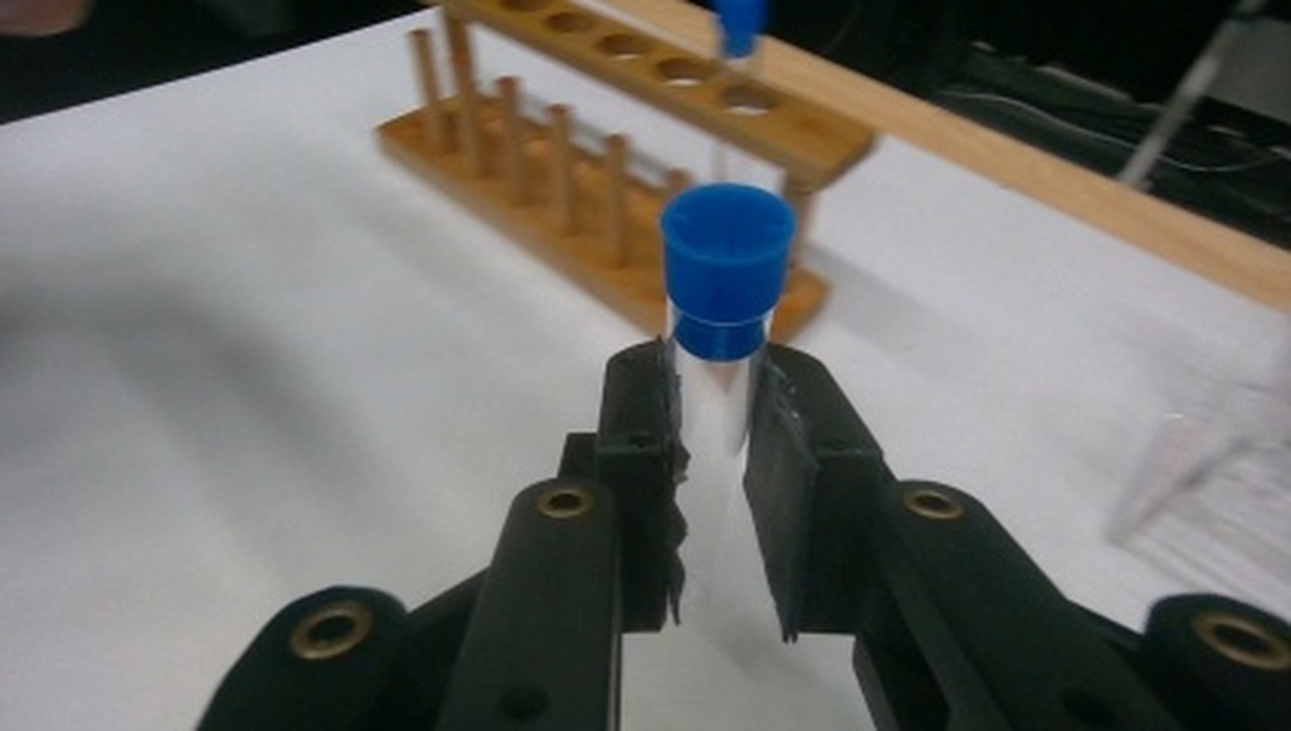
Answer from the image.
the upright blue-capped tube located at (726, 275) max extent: 1.9 cm
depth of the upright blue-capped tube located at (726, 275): 6.2 cm
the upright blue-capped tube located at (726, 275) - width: 1.1 cm
